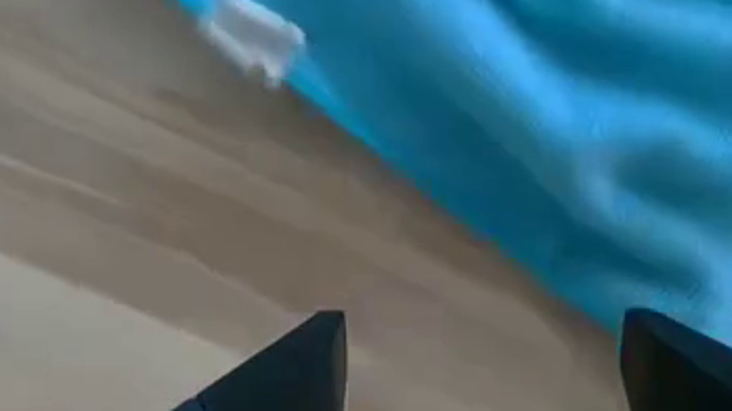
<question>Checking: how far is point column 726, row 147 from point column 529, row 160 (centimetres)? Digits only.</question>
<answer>5.1</answer>
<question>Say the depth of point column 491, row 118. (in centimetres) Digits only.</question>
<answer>16.4</answer>
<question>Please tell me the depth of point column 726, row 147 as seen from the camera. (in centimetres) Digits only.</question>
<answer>16.6</answer>
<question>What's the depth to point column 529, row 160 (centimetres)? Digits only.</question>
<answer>16.6</answer>
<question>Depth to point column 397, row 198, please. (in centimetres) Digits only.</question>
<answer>18.3</answer>
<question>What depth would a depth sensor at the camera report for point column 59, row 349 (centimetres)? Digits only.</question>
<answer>17.6</answer>
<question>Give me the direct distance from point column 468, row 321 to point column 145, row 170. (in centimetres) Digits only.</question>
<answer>9.4</answer>
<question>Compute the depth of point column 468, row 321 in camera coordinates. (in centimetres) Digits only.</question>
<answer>18.9</answer>
